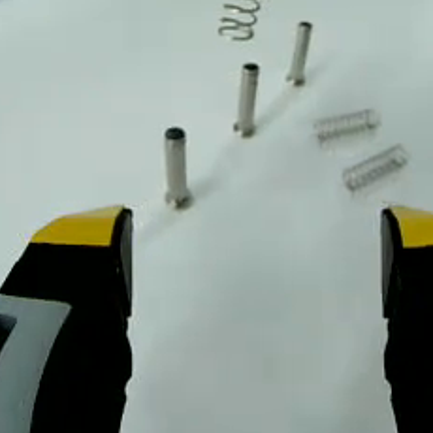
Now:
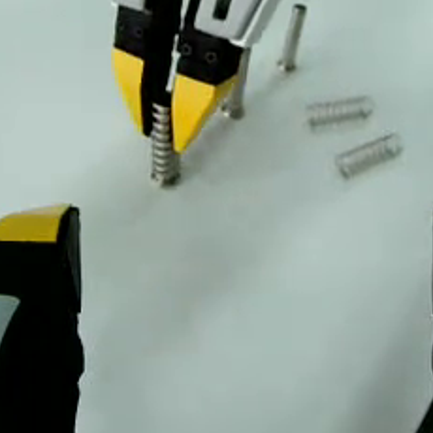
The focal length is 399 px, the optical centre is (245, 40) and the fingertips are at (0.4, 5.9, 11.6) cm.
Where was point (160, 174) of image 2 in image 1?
[173, 196]
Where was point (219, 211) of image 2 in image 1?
[229, 230]
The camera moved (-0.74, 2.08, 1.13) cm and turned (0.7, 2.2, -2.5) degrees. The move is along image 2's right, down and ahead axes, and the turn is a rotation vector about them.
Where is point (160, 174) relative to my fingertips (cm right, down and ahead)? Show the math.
Same point in image 1: (173, 196)
Lens distortion: too large to triangulate
Depth by eye ≈ 21.1 cm
Right of the camera ≈ -4.8 cm
Down from the camera ≈ 7.5 cm
From the fingertips = (right, down, depth) - fingertips = (-4.8, 7.5, 21.1) - (0.4, 5.9, 11.6) = (-5.2, 1.6, 9.5) cm
Between the fingers? no
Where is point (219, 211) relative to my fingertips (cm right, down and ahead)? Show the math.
Same point in image 1: (229, 230)
Lens distortion: too large to triangulate
Depth by eye ≈ 20.6 cm
Right of the camera ≈ -1.5 cm
Down from the camera ≈ 9.5 cm
From the fingertips = (right, down, depth) - fingertips = (-1.5, 9.5, 20.6) - (0.4, 5.9, 11.6) = (-1.9, 3.6, 9.0) cm
Between the fingers? no
